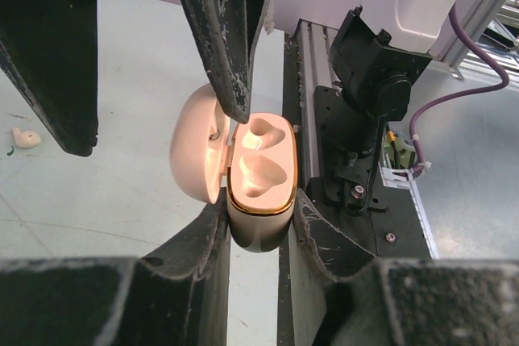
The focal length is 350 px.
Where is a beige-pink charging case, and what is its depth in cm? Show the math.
Pixel: (256, 162)
Endpoints: (172, 141), (294, 197)
Size in the image = sqrt((294 - 172)^2 + (197 - 141)^2) = 134 px
Real size ≈ 4.1 cm
Distance from the camera = focal length * real size / size in the image = 350 * 4.1 / 134 = 10.7 cm
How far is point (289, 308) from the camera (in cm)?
27.5
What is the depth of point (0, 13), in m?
0.116
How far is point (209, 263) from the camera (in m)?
0.075
